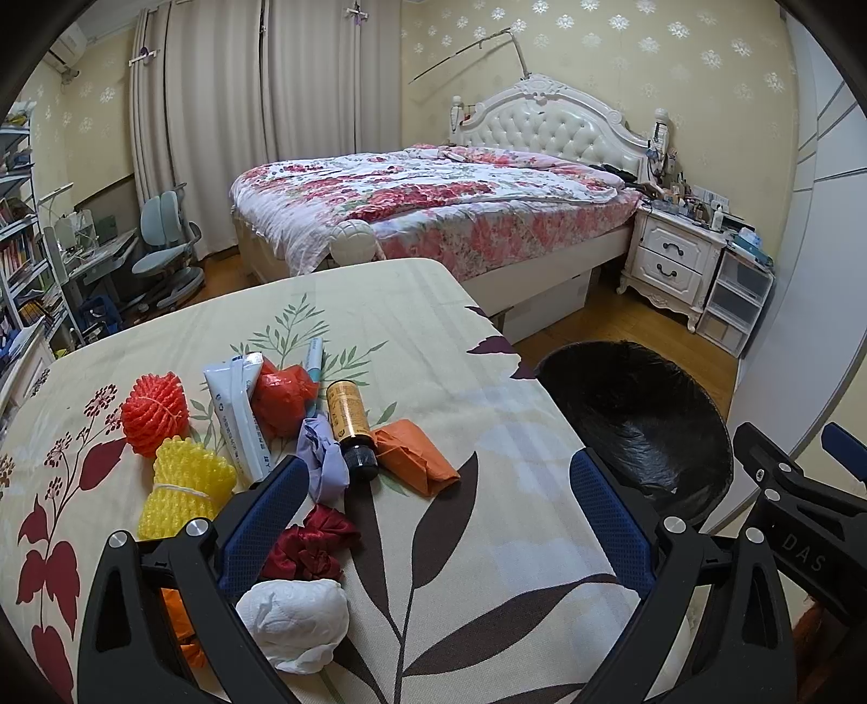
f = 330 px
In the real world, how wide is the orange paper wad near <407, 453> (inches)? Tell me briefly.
1.1 inches
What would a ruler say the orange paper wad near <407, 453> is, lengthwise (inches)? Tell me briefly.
Probably 2.0 inches.
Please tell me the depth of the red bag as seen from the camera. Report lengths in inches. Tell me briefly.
Roughly 7.6 inches.
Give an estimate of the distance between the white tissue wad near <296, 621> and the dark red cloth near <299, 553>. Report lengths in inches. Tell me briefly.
I get 1.6 inches.
